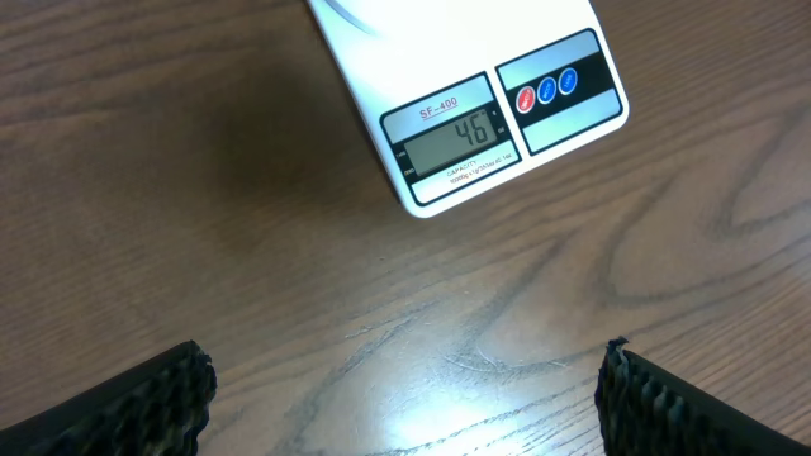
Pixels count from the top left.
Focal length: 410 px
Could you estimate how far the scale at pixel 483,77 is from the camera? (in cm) 23.2 cm
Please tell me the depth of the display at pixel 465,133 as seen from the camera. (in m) 0.231 m
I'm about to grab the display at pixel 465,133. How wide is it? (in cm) 2.0 cm
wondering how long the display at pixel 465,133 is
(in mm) 50 mm
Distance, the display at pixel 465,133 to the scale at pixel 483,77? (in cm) 3.3 cm
